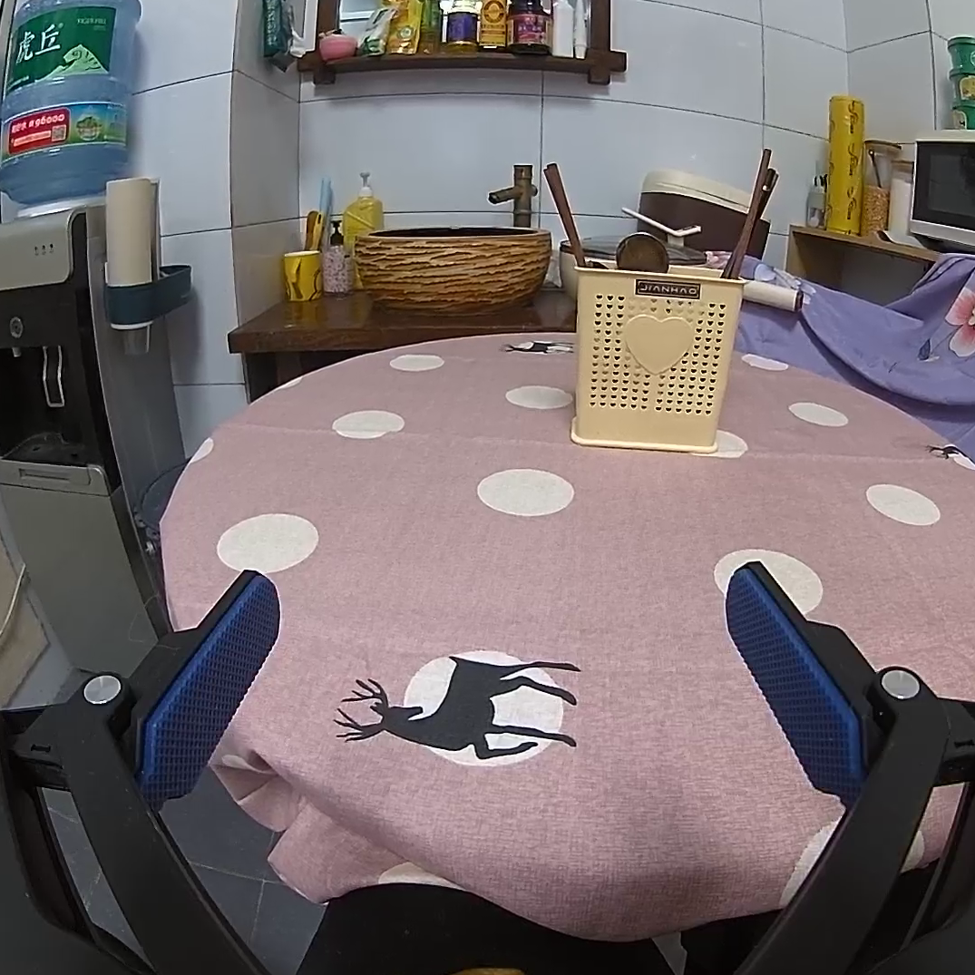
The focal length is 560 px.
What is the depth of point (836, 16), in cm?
108.6
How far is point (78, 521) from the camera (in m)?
0.754
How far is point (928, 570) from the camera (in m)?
0.292
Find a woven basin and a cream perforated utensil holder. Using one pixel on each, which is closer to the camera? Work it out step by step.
Woven basin: pixel (433, 268), depth ≈ 90.4 cm
Cream perforated utensil holder: pixel (654, 338), depth ≈ 44.0 cm
Comparison: 44.0 < 90.4
Closer to the camera: cream perforated utensil holder
